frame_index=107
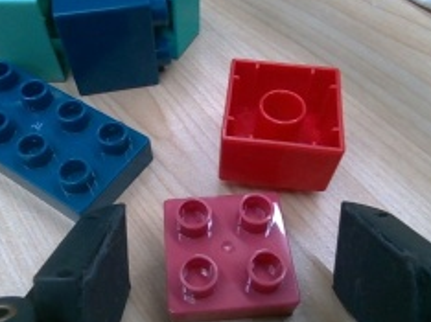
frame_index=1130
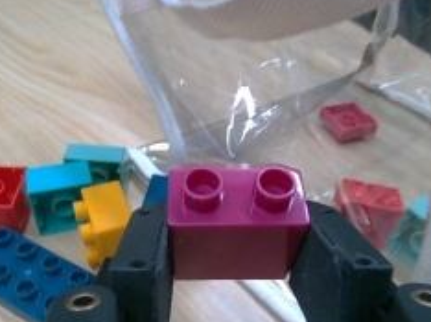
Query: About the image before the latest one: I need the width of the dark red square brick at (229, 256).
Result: About 31 mm across.
